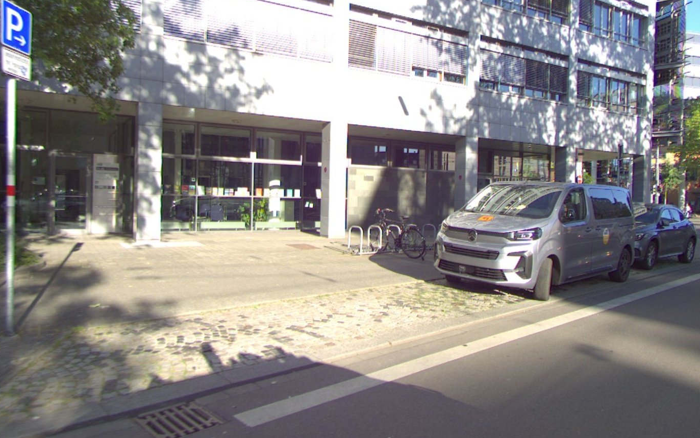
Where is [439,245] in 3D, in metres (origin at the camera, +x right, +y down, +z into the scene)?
(1.55, 0.44, 9.02)

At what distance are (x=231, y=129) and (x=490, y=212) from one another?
12755mm

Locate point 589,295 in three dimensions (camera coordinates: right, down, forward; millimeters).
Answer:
(3940, 1213, 8750)

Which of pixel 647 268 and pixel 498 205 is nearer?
pixel 498 205

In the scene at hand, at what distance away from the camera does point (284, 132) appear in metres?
20.1

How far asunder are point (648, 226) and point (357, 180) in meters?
10.3

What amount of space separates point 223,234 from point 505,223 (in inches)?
395

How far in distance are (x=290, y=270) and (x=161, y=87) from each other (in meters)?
7.18

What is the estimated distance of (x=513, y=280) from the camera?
7919 mm

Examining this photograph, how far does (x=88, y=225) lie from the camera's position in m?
14.9

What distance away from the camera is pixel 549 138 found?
22054mm

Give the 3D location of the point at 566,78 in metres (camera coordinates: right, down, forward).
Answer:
(9.41, -5.91, 22.74)

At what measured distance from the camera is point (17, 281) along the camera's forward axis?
24.1 feet

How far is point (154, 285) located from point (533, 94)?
1838 cm

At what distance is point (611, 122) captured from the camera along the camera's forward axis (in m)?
24.3

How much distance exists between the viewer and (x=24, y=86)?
38.3 ft

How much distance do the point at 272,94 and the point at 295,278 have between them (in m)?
8.23

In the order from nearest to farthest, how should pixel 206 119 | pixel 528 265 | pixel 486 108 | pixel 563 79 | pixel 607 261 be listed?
1. pixel 528 265
2. pixel 607 261
3. pixel 206 119
4. pixel 486 108
5. pixel 563 79

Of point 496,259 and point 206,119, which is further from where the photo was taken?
point 206,119

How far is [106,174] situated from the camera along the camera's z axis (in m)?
15.1

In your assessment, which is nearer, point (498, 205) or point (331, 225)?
point (498, 205)

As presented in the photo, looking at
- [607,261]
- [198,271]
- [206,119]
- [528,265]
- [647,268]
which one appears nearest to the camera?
[528,265]

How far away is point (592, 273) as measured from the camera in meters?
9.37
